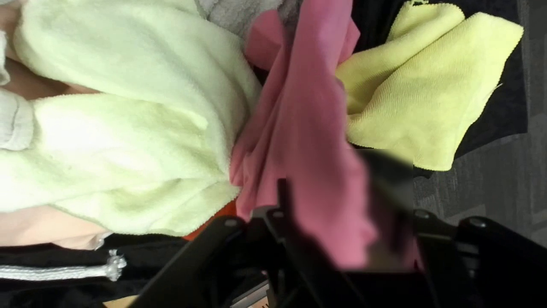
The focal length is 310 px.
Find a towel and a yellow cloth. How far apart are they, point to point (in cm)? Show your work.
Towel: pixel (124, 161), depth ≈ 24.6 cm
Yellow cloth: pixel (420, 81), depth ≈ 26.2 cm
Offset in the image plane ≈ 24.9 cm
Depth offset = 26.2 - 24.6 = 1.6 cm
Straight-line distance = sqrt(offset in the image plane^2 + depth offset^2) = sqrt(24.9^2 + 1.6^2) = 25.0 cm
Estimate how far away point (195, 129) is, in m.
0.239
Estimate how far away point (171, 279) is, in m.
0.088
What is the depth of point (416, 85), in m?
0.263
